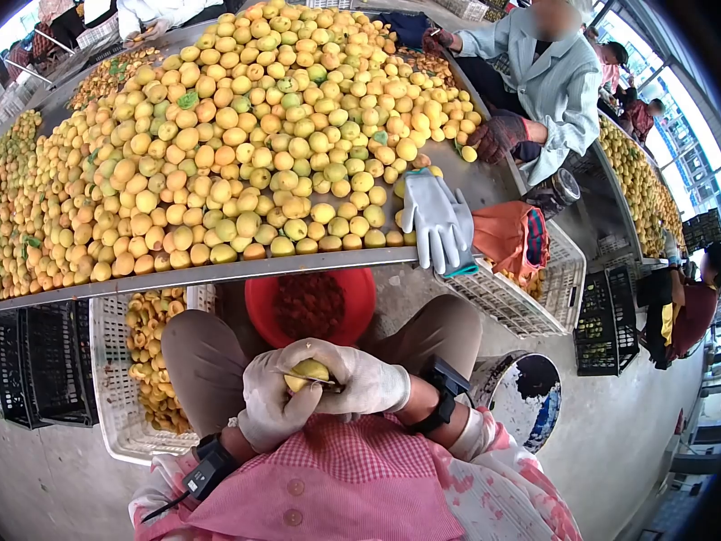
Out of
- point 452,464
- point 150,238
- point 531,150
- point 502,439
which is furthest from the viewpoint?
point 531,150

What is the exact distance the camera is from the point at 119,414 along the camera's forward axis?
1.580ft

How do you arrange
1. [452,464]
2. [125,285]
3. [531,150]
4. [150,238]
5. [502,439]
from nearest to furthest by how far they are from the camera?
[452,464], [502,439], [125,285], [150,238], [531,150]

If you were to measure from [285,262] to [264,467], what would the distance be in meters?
0.303

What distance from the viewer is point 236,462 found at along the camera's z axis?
0.718 ft

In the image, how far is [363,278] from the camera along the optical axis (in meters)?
0.678

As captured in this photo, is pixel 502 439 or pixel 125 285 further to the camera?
pixel 125 285

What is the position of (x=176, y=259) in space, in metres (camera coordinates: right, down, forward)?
(-0.317, -0.023, 0.406)

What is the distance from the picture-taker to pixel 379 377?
0.268 meters

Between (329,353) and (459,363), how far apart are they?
30.5 centimetres

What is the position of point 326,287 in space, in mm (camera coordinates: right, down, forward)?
(-105, 54, 855)

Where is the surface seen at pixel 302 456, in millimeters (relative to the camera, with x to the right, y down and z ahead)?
(-51, 173, 212)

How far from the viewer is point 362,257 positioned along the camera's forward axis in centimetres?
44.6

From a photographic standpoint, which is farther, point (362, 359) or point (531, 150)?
point (531, 150)

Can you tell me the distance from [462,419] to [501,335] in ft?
2.660

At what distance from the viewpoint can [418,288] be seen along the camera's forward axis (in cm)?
94.1

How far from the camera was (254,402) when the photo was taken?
0.251 m

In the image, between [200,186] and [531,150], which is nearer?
[200,186]

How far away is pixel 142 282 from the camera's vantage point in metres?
0.363

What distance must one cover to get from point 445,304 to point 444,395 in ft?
0.744

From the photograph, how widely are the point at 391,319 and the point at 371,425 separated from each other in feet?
1.919

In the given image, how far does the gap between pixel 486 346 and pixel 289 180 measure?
2.966 ft

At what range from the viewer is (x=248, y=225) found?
417mm
